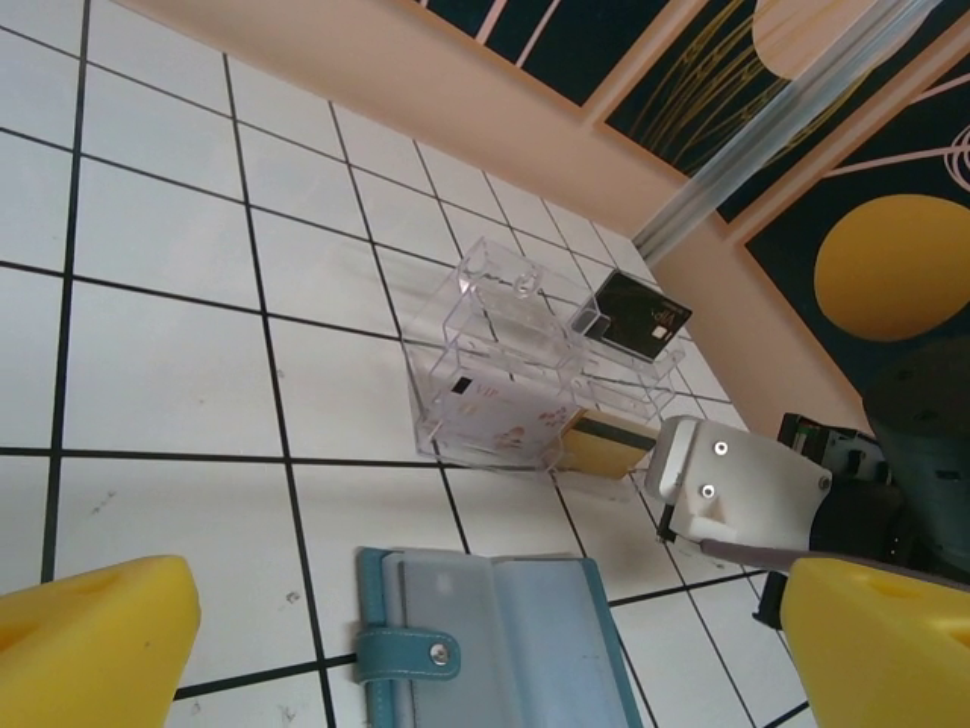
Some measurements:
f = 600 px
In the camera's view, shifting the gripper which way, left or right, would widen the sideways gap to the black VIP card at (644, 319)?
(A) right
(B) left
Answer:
B
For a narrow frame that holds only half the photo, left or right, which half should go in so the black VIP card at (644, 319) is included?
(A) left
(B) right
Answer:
B
